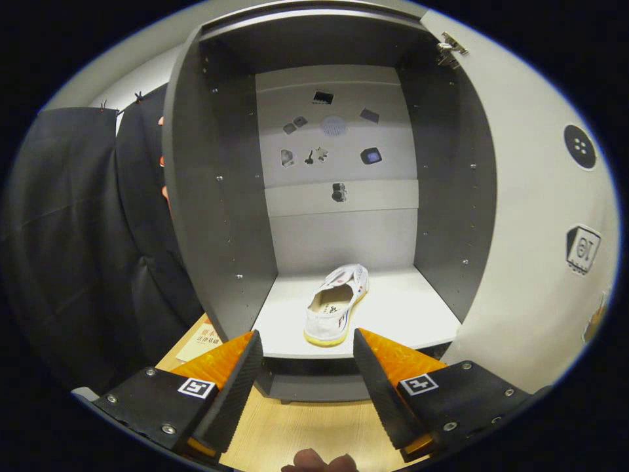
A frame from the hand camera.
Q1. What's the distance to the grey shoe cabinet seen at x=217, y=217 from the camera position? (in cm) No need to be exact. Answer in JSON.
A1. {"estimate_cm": 28}

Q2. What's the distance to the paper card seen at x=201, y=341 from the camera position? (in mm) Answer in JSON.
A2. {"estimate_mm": 514}

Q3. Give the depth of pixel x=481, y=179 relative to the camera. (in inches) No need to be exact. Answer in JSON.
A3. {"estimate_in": 8}

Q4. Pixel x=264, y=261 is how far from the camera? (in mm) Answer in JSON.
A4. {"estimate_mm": 447}

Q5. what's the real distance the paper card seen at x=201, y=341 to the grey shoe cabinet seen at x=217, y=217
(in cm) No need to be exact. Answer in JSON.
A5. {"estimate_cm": 50}

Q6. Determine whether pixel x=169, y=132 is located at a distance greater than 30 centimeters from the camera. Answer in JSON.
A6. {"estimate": false}

